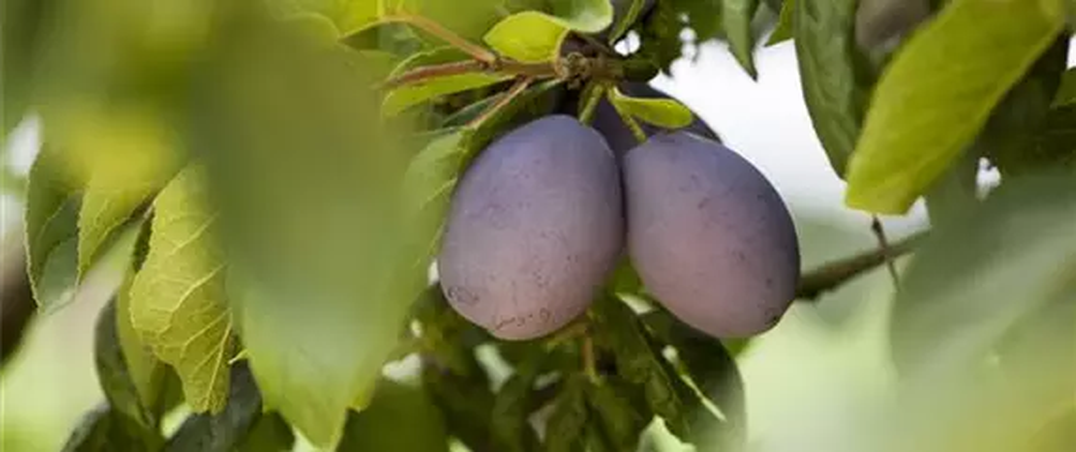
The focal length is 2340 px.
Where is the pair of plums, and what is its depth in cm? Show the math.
Location: (606, 212)
Edges: (448, 224), (793, 235)
Size in the image = sqrt((793 - 448)**2 + (235 - 224)**2) = 345 px
True size ~ 7.8 cm
Distance from the camera = focal length * true size / size in the image = 2340 * 7.8 / 345 = 52.9 cm
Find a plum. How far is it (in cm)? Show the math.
Location: (533, 229)
Edges: (488, 329), (580, 124)
Size in the image = sqrt((580 - 488)**2 + (329 - 124)**2) = 225 px
True size ~ 5.0 cm
Distance from the camera = focal length * true size / size in the image = 2340 * 5.0 / 225 = 52.0 cm
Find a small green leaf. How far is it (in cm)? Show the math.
Location: (186, 293)
Edges: (175, 179), (197, 411)
Size in the image = sqrt((197 - 175)**2 + (411 - 179)**2) = 233 px
True size ~ 5.2 cm
Distance from the camera = focal length * true size / size in the image = 2340 * 5.2 / 233 = 52.2 cm
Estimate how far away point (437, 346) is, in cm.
71.3
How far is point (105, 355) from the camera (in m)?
0.670
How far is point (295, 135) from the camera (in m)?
0.308
